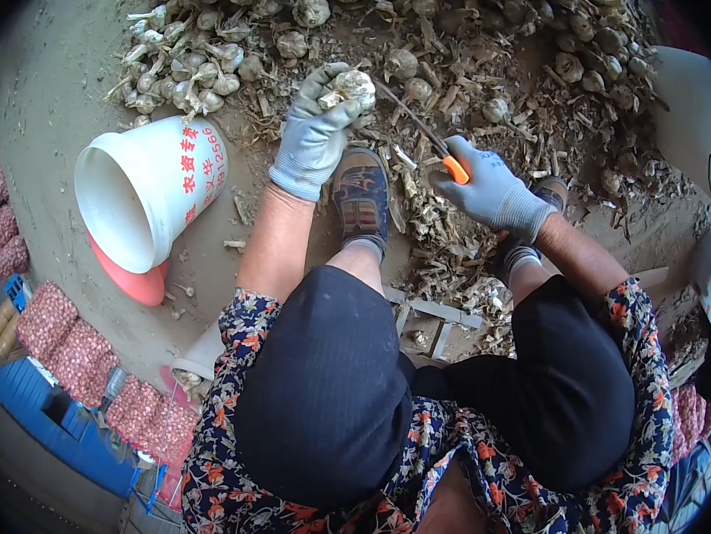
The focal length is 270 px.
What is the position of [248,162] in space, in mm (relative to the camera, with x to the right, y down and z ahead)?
(-207, -204, 476)

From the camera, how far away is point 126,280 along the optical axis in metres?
0.591

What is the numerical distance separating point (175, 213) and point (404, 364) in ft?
1.416

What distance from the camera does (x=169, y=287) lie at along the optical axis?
774 mm

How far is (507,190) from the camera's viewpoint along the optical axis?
23.4 cm

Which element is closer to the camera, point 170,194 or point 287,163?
point 287,163

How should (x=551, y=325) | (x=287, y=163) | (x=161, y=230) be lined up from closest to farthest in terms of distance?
(x=551, y=325) < (x=287, y=163) < (x=161, y=230)

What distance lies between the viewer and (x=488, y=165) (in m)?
0.242

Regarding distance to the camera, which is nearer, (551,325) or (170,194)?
(551,325)

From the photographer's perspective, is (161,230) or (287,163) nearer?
(287,163)

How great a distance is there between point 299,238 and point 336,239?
0.235 meters

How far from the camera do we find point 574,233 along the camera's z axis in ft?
0.684

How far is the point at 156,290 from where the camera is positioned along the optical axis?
60.1 centimetres

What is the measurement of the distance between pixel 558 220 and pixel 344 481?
28.6 centimetres

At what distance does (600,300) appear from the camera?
19.1cm

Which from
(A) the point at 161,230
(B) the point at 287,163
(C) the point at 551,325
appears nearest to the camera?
(C) the point at 551,325

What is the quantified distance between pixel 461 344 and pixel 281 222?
60.9 centimetres

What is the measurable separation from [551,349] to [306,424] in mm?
210

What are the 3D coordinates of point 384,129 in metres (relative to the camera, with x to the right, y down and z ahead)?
(0.048, -0.220, 0.397)

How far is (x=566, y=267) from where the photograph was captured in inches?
8.63

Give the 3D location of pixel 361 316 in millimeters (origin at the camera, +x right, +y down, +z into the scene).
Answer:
(5, 39, 218)

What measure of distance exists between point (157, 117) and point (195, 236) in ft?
1.063

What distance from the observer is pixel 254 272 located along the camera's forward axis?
29.4cm
